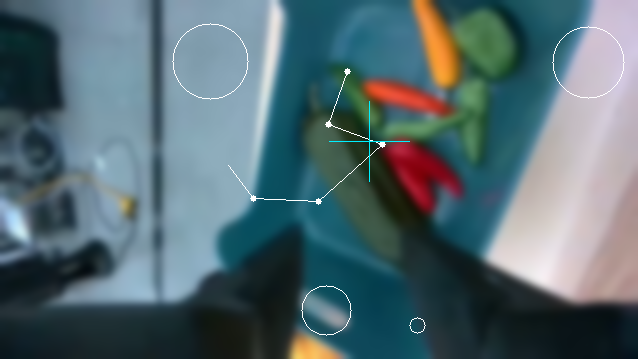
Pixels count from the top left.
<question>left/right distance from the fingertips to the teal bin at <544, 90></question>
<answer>74 mm to the right</answer>
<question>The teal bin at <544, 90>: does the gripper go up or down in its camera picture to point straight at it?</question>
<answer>Up</answer>
